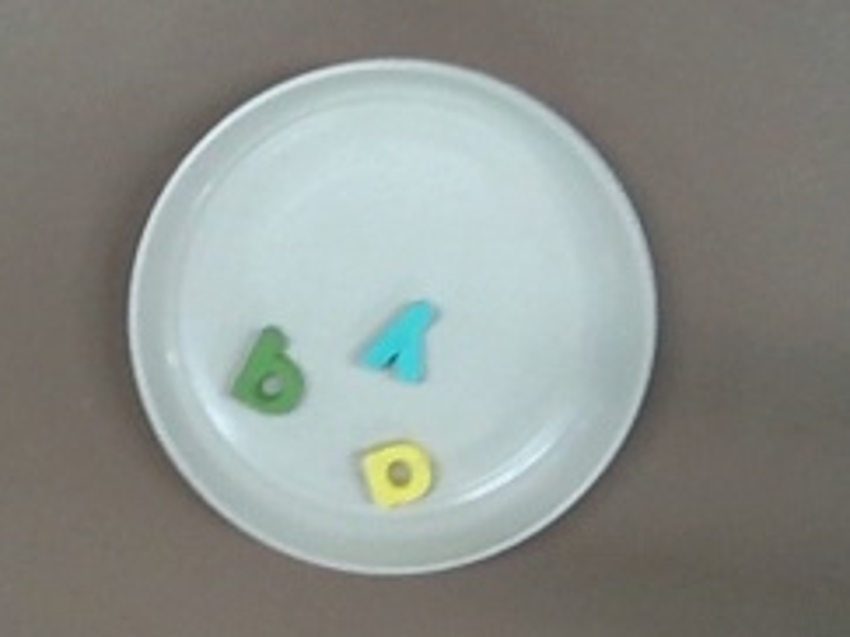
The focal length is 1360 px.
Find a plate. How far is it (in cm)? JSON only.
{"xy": [369, 201], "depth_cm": 52.2}
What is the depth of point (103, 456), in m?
0.56
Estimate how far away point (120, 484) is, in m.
0.56
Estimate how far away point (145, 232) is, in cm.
50.6
